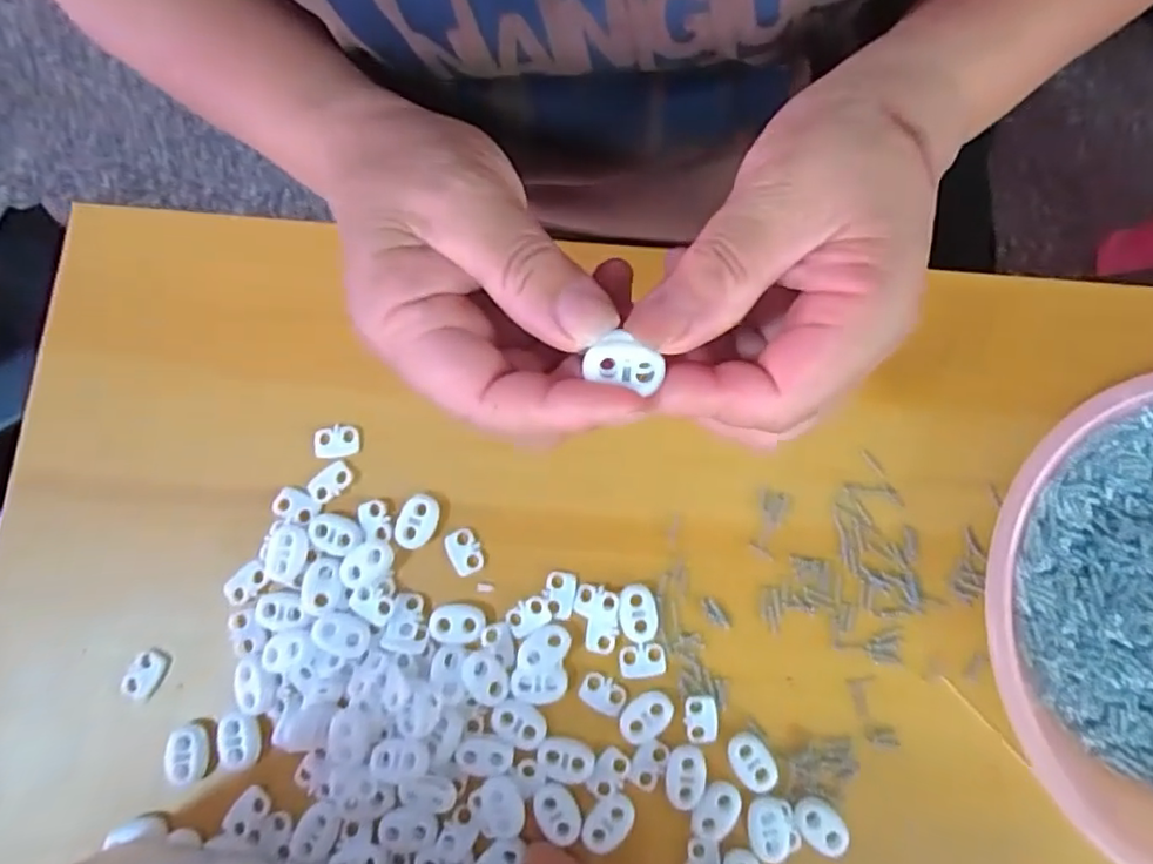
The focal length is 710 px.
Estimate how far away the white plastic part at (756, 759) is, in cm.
27.6
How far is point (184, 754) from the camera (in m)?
0.272
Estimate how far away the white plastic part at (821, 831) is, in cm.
27.2
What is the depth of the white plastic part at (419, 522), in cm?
29.2
